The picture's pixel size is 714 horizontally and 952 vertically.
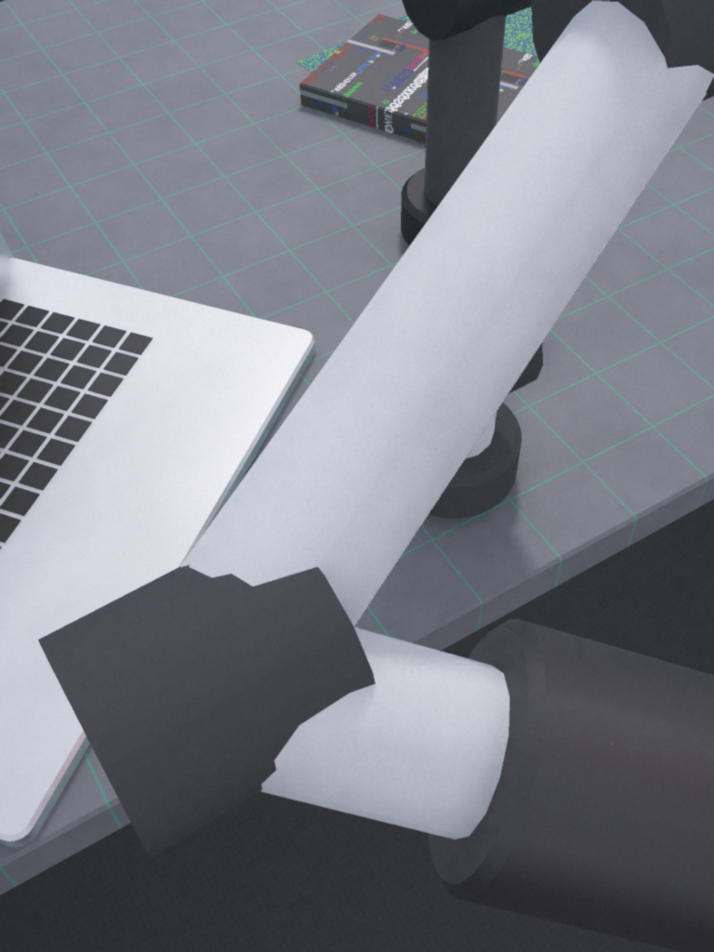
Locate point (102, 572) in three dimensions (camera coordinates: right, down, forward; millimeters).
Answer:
(-133, 50, 533)

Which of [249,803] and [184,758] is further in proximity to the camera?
[249,803]

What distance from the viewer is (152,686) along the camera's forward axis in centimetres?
22.0

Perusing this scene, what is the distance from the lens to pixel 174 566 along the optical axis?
1.752 ft

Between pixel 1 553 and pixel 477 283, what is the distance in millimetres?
373

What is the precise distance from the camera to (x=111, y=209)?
74.9 centimetres

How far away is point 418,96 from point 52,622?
1.675ft

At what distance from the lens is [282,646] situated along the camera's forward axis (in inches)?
8.99

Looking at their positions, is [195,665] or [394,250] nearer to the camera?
[195,665]

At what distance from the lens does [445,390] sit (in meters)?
0.249

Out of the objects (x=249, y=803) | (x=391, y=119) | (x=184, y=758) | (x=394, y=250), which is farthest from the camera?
(x=249, y=803)

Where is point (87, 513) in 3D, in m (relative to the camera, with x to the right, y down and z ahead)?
(-0.147, 0.021, 0.558)

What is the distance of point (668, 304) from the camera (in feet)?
2.198

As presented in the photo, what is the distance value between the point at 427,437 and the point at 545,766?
8.1 centimetres

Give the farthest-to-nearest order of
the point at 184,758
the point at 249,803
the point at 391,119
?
1. the point at 249,803
2. the point at 391,119
3. the point at 184,758

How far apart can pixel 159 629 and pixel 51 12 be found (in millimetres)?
882

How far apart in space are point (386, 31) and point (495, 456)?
0.488m

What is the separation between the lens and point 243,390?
2.012 ft

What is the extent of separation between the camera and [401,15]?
92.1cm

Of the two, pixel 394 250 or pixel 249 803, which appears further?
pixel 249 803

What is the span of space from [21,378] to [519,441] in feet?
0.996

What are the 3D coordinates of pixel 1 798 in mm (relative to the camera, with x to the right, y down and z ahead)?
(-160, 145, 457)

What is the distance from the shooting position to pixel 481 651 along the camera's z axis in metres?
0.279
